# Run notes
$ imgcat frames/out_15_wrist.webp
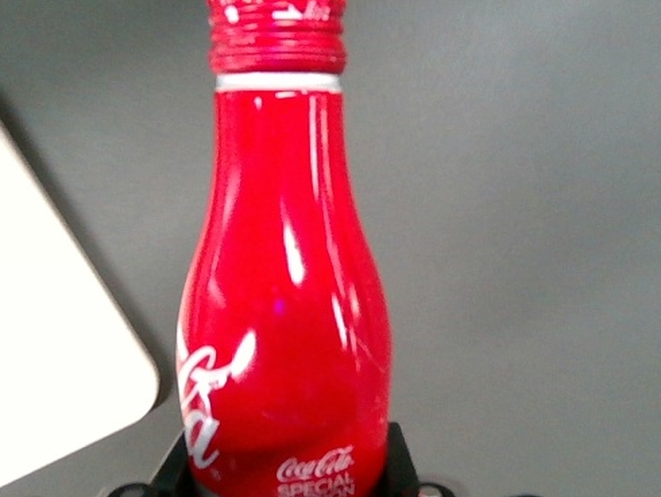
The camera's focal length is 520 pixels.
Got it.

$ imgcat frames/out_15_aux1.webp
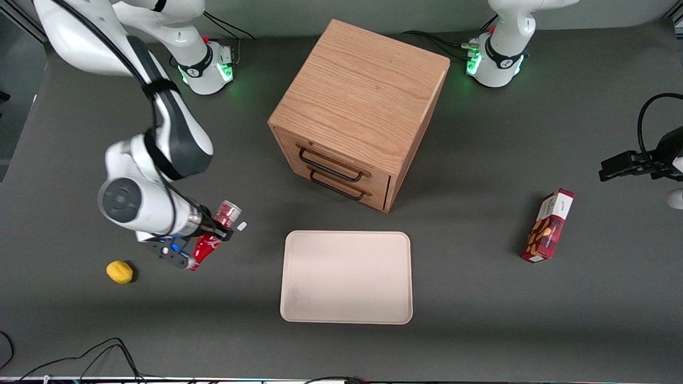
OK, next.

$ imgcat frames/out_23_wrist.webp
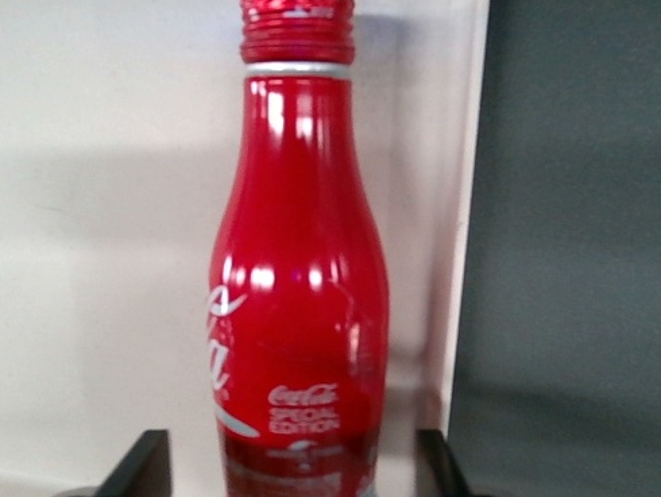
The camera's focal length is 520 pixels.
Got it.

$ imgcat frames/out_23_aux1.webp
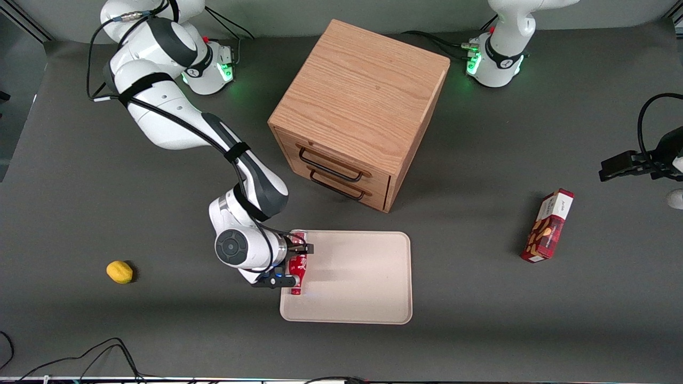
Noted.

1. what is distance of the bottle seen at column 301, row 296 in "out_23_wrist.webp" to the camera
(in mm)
roughly 126 mm
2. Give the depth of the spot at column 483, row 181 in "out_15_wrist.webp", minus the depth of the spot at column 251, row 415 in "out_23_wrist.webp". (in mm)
224 mm
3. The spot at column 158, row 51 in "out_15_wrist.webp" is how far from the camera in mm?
roughly 334 mm
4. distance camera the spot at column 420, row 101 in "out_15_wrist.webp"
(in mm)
roughly 346 mm
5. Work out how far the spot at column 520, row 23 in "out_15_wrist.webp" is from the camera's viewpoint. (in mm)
roughly 339 mm
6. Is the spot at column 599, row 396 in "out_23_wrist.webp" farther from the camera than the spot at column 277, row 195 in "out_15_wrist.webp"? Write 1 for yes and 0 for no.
1
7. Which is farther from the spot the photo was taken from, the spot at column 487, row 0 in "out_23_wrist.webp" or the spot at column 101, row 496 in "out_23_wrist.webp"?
the spot at column 487, row 0 in "out_23_wrist.webp"
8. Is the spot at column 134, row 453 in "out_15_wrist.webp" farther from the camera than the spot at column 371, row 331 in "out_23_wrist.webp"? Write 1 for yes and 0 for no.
1
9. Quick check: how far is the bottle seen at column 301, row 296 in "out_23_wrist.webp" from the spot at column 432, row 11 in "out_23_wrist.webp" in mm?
roughly 95 mm
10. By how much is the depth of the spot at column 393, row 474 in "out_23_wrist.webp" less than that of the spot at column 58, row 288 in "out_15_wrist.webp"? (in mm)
167 mm
